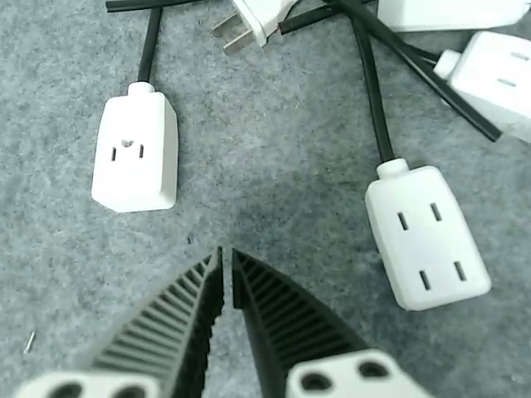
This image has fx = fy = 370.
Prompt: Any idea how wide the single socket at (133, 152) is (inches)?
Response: The physical width of the single socket at (133, 152) comes out to 1.3 in.

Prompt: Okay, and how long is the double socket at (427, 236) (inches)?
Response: Measured along its longest side, the double socket at (427, 236) is about 2.2 in.

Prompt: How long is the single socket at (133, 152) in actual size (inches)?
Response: The span of the single socket at (133, 152) along its longest direction is 2.3 in.

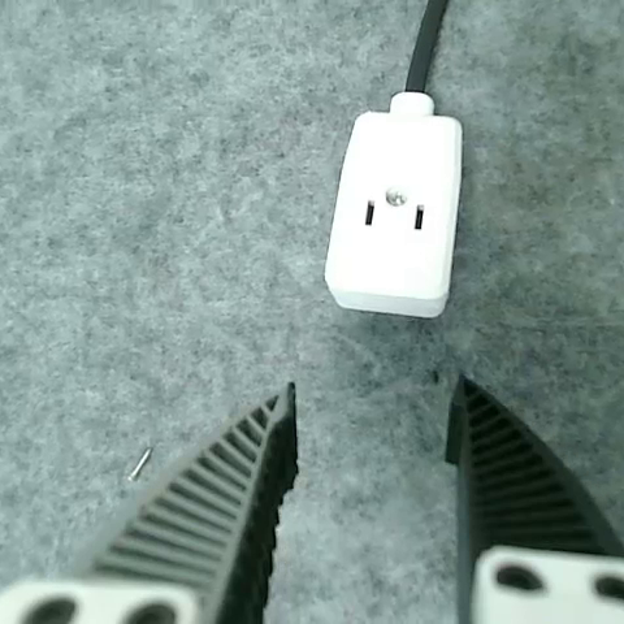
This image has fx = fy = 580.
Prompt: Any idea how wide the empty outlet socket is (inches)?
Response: The physical width of the empty outlet socket comes out to 1.1 in.

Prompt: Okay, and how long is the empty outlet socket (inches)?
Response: Measured along its longest side, the empty outlet socket is about 2.3 in.

